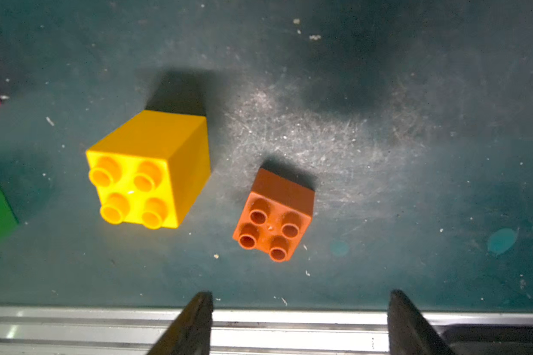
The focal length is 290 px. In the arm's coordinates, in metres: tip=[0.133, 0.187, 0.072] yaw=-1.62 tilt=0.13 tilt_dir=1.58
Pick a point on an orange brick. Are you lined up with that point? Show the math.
Orange brick: at (277, 213)
Going straight down, the gripper lands at: (303, 216)
Gap right in the picture: about -0.013 m
Gap up in the picture: about 0.000 m
Picture right, in the arm's axes = (cos(yaw), sin(yaw)) = (cos(-1.62), sin(-1.62)) = (-0.049, -0.999)
Picture up, in the arm's axes = (-sin(yaw), cos(yaw)) = (0.999, -0.049)
Move = gap right * picture right + gap up * picture up = -0.013 * (-0.049, -0.999) + 0.000 * (0.999, -0.049) = (0.001, 0.013) m
Target = tip + move = (0.133, 0.187) + (0.001, 0.013) = (0.134, 0.200) m
Distance to move = sqrt(0.001^2 + 0.013^2) = 0.013 m
Lined up (within 0.02 m)? 0.013 < 0.02, so yes
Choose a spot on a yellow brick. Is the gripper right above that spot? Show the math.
Yellow brick: at (148, 162)
Going straight down, the gripper lands at: (303, 216)
Gap right in the picture: about -0.057 m
Gap up in the picture: about 0.035 m
Picture right, in the arm's axes = (cos(yaw), sin(yaw)) = (cos(-1.62), sin(-1.62)) = (-0.049, -0.999)
Picture up, in the arm's axes = (-sin(yaw), cos(yaw)) = (0.999, -0.049)
Move = gap right * picture right + gap up * picture up = -0.057 * (-0.049, -0.999) + 0.035 * (0.999, -0.049) = (0.038, 0.055) m
Target = tip + move = (0.133, 0.187) + (0.038, 0.055) = (0.171, 0.242) m
Distance to move = sqrt(0.038^2 + 0.055^2) = 0.067 m
Lined up (within 0.02 m)? 0.067 >= 0.02, so no
